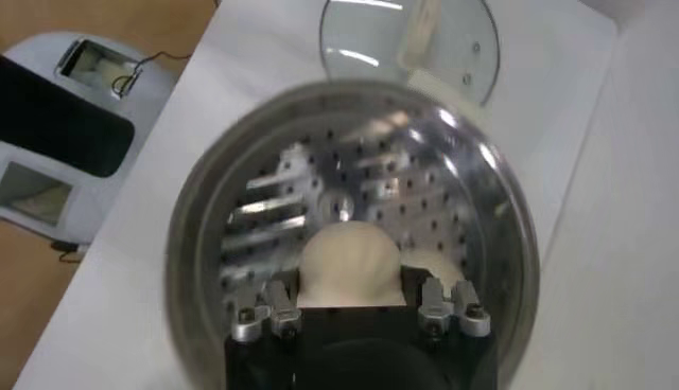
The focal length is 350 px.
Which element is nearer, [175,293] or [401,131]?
[175,293]

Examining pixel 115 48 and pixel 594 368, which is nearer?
pixel 594 368

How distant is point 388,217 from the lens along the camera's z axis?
350 mm

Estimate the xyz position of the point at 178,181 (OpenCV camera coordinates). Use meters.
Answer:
(-0.220, -0.026, 0.470)

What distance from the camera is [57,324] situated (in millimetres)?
434

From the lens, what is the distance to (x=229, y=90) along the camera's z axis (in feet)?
1.605

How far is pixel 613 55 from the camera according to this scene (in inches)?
23.12

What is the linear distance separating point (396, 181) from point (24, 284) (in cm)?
129.6

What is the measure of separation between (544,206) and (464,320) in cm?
47.3

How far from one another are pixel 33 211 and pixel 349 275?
3.680 feet

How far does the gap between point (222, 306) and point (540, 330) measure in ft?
1.492

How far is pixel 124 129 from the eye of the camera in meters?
0.940

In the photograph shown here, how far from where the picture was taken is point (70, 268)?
3.613 feet

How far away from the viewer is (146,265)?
45.5cm

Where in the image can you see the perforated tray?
[425, 200]

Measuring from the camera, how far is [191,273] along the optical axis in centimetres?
29.5

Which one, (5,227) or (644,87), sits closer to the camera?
(644,87)

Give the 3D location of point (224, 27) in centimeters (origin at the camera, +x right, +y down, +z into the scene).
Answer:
(-16.8, -24.9, 49.6)
